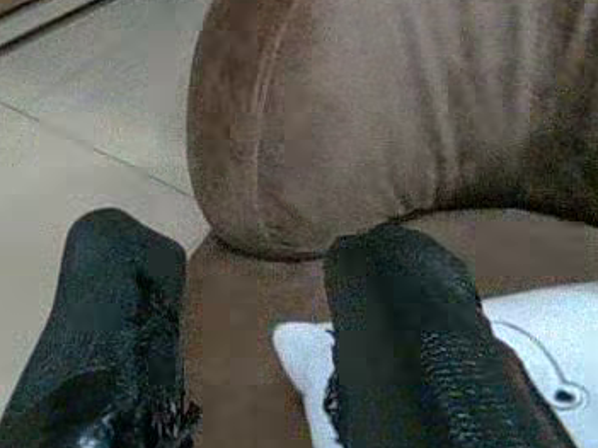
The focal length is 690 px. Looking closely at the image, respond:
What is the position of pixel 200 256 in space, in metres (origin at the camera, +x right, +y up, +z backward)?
(-0.094, -0.031, -0.658)

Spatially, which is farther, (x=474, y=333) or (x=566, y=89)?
(x=566, y=89)

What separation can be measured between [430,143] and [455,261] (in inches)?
21.07

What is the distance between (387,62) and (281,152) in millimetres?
111

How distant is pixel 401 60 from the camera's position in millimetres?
566

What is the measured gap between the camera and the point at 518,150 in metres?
0.649

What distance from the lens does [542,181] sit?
0.671 meters

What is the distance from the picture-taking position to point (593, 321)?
1.376 feet

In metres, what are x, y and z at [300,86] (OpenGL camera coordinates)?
(0.001, 0.108, -0.538)

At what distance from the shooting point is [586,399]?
367 millimetres

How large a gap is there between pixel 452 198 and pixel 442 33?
0.173 metres

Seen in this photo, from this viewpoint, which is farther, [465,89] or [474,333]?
[465,89]

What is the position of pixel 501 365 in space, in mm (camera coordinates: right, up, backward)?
(19, -14, -71)

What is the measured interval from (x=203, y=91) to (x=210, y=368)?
225 mm

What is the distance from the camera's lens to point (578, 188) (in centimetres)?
66.2

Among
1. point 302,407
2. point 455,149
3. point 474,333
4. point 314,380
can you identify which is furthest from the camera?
point 455,149

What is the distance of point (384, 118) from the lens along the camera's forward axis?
0.583 metres

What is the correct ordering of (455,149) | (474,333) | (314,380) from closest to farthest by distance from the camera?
(474,333) < (314,380) < (455,149)

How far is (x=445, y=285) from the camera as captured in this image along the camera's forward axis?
0.079 m

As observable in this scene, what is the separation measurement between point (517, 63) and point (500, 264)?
17.5cm

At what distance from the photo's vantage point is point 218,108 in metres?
0.541

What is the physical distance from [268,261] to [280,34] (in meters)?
0.211
